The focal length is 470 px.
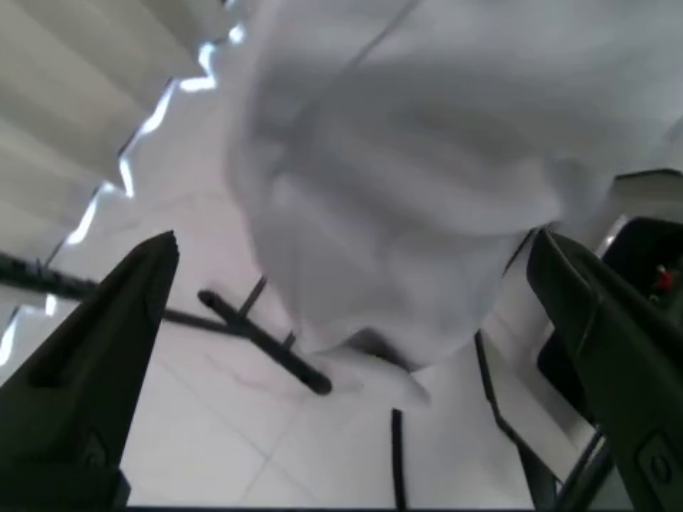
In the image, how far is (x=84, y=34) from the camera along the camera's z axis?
3.628ft

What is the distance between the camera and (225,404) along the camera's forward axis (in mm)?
1063

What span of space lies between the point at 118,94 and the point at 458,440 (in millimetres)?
1217

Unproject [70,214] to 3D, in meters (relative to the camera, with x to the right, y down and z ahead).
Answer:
(-0.792, -0.122, 1.308)

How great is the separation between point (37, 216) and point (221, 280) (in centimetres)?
56.5

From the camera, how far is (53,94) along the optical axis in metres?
1.119

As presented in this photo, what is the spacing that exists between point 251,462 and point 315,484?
6.04 inches

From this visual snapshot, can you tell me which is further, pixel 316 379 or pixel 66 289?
pixel 316 379

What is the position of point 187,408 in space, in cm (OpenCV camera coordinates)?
(-37.0, 36.6, 108.8)

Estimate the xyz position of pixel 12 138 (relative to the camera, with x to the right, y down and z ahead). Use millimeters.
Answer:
(-803, -286, 1081)

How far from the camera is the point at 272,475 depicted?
983 millimetres

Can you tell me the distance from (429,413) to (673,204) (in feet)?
1.796

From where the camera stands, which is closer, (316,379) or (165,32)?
(316,379)

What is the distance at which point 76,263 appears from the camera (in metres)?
1.313

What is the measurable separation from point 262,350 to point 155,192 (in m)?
0.579

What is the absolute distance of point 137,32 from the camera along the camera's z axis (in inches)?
46.64

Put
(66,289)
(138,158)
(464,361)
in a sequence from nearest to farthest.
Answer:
(66,289) → (464,361) → (138,158)

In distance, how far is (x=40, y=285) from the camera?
53.5 cm

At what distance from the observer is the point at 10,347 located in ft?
4.276

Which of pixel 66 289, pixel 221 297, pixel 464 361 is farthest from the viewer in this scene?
pixel 221 297

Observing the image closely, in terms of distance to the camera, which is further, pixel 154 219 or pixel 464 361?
pixel 154 219

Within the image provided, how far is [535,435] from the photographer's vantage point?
661 mm

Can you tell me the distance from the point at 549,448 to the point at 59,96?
129.9 centimetres
